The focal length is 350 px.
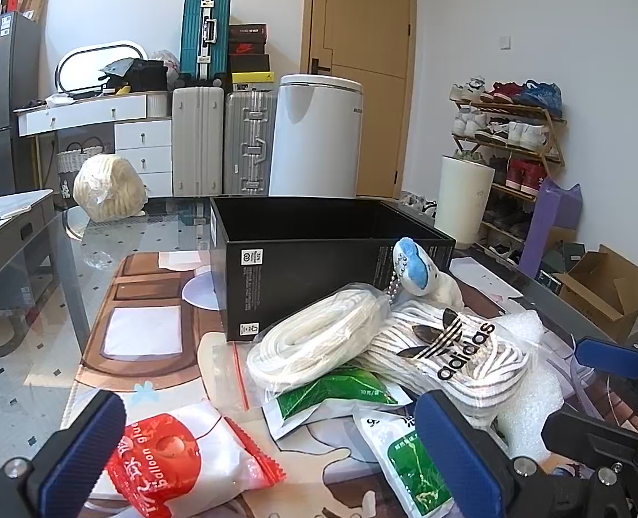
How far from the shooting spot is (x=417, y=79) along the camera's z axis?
8.067ft

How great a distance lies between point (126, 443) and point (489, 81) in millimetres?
2296

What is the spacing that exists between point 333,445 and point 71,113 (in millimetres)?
2133

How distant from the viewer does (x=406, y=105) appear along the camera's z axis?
101.46 inches

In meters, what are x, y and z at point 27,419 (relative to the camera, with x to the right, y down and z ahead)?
(-0.161, 0.087, 0.126)

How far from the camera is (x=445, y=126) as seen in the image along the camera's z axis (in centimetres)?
224.7

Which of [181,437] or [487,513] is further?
[181,437]

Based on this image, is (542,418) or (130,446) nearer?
(130,446)

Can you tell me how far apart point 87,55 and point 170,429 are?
2.543 meters

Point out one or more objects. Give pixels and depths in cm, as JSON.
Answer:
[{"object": "bag", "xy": [319, 335], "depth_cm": 17.9}, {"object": "open black box", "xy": [330, 261], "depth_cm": 22.3}]

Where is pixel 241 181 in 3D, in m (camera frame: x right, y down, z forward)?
(-0.444, -0.465, 1.972)

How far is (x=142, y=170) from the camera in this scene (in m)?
1.781

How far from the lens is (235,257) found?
0.199 m

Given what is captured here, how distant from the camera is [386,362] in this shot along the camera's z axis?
0.181m

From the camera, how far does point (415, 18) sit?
2278mm

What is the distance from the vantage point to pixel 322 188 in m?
0.515

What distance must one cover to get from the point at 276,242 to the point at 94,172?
380 mm

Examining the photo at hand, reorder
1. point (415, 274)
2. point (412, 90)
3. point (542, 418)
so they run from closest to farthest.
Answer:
point (542, 418)
point (415, 274)
point (412, 90)
